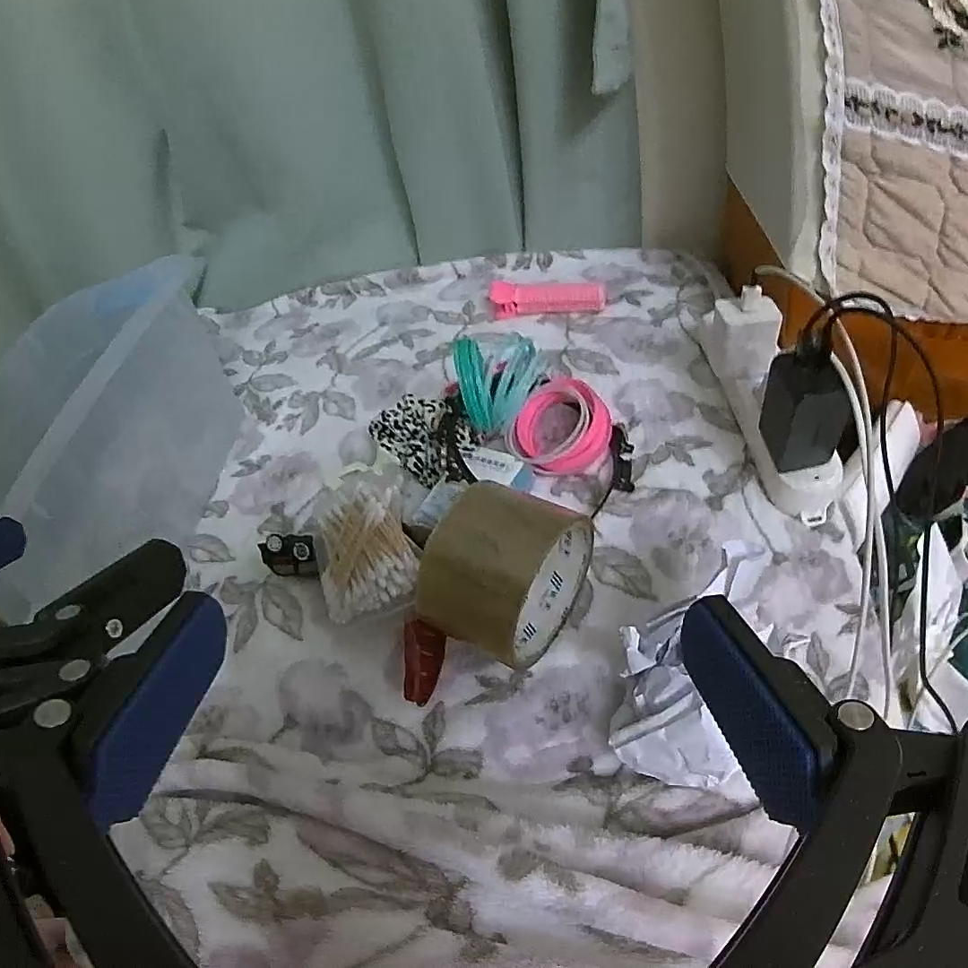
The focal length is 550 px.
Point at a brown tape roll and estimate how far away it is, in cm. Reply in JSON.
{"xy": [505, 574], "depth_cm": 23.7}
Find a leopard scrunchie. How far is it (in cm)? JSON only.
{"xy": [415, 436], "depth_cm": 37.7}
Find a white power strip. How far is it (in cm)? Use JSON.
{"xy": [800, 492], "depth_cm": 28.3}
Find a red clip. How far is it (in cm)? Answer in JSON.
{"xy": [422, 658], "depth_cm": 27.3}
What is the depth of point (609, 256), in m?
0.550
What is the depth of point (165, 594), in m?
0.134
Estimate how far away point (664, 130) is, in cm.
44.3
